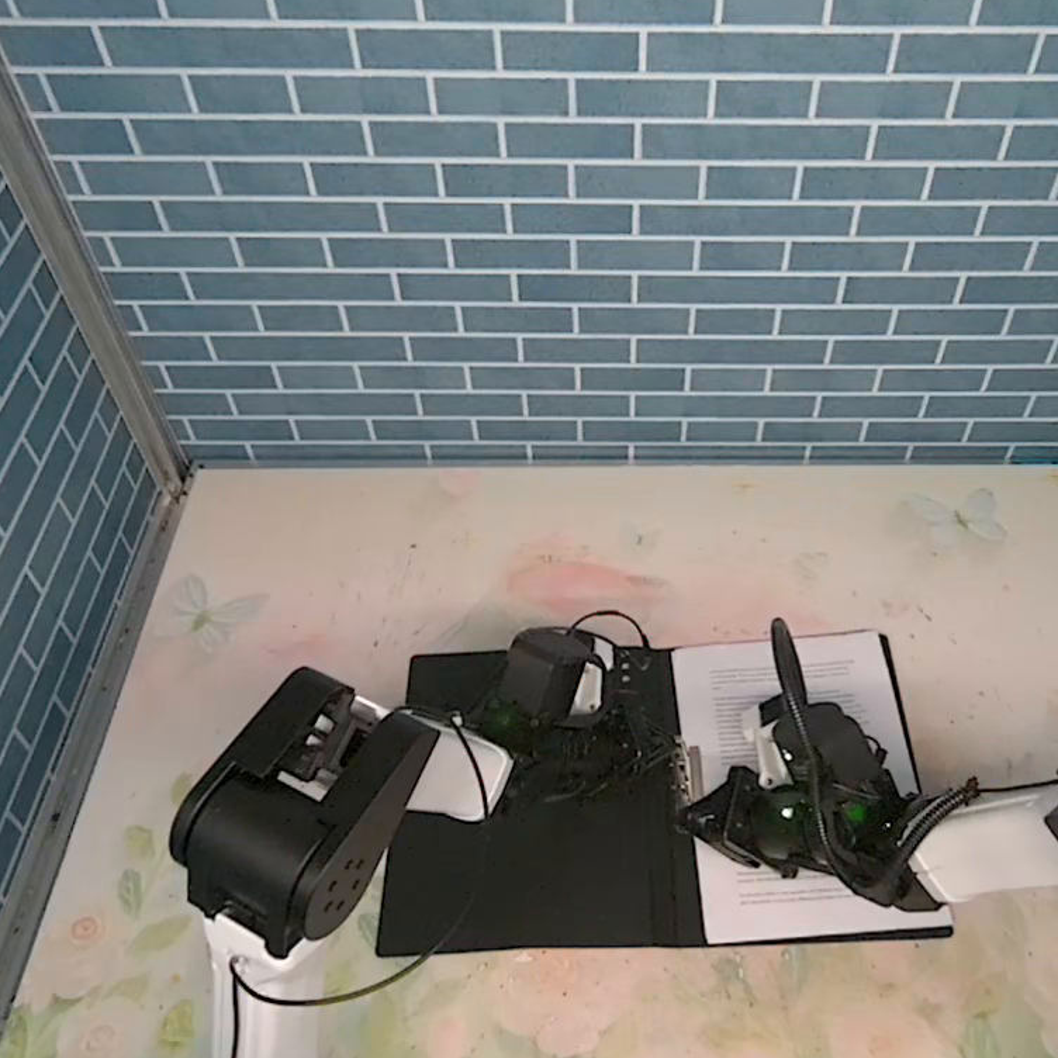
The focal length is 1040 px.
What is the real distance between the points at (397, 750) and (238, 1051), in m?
0.207
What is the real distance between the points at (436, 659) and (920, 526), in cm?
56.9
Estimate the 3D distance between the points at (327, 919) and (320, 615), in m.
0.599
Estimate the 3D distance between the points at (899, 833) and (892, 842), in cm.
0.8
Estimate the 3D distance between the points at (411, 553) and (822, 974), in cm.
61.5
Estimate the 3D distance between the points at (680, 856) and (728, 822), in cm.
11.2
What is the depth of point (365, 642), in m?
1.083
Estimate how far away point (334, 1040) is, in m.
0.831
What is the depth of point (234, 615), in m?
1.105
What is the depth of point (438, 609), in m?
1.113
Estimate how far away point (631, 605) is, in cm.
112.0
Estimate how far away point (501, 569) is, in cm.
114.3
